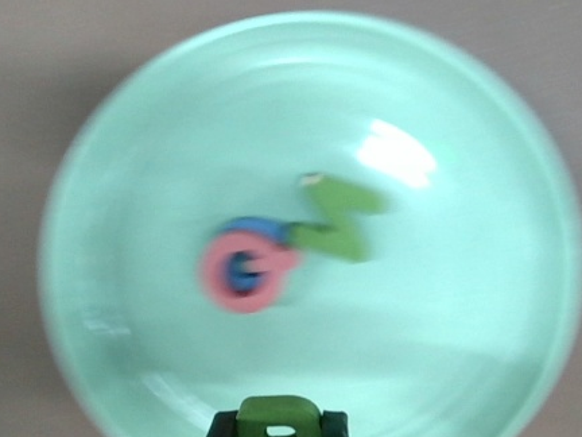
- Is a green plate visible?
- Yes
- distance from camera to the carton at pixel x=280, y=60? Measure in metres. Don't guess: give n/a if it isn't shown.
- n/a
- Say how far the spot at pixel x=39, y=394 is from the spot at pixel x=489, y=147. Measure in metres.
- 0.22 m
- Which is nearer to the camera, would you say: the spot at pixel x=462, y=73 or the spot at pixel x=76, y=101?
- The spot at pixel x=462, y=73
